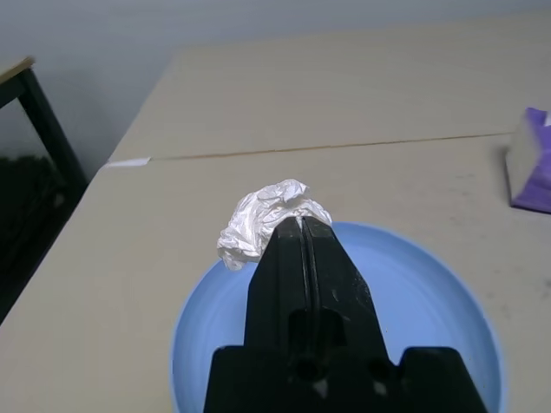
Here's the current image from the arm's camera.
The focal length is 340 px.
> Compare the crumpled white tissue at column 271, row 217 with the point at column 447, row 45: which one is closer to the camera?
crumpled white tissue at column 271, row 217
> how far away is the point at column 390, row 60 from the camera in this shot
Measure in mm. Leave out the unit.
653
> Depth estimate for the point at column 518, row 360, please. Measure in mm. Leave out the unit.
212
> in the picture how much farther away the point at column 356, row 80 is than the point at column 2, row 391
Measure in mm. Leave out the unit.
366
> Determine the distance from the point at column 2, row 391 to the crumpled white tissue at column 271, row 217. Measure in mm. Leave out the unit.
233
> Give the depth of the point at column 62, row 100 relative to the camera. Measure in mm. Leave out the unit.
1365
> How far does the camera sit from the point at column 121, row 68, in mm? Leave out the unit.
1226
